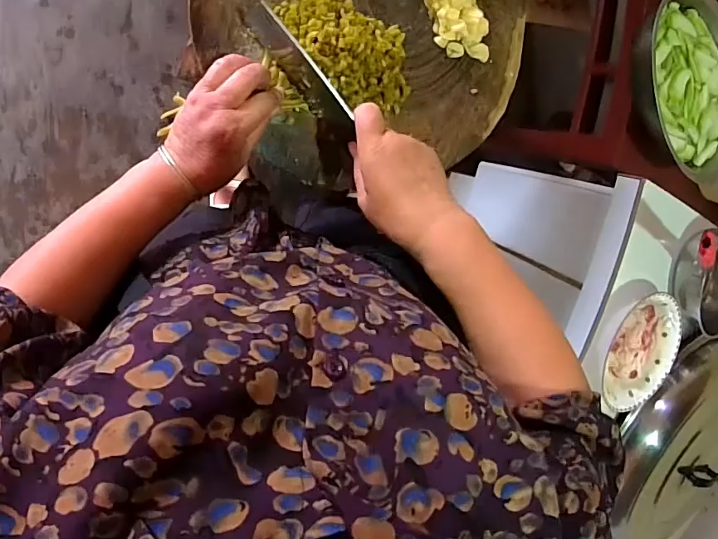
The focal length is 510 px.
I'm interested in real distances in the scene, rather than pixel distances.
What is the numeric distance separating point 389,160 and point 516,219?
68.6 cm

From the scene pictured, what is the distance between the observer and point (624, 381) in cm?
71.5

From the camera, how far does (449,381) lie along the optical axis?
246mm

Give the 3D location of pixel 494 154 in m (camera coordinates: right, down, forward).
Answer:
(0.374, -0.294, 1.313)

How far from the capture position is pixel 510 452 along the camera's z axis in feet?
0.787

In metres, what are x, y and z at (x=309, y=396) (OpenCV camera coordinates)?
(-0.022, 0.061, 0.243)

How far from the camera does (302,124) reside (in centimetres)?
49.3

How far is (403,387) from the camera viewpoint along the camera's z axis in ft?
0.797

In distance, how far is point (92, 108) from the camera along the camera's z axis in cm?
109.8

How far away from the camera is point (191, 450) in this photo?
0.195 meters

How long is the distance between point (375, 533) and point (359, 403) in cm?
7.5

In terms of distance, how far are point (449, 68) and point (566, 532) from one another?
1.504 ft

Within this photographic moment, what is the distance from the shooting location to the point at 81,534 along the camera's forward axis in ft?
0.499

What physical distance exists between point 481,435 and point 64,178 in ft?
4.125

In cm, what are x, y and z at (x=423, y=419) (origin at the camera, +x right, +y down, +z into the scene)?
(3.3, 6.9, 23.3)

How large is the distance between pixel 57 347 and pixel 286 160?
296mm

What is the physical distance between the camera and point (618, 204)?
703 millimetres
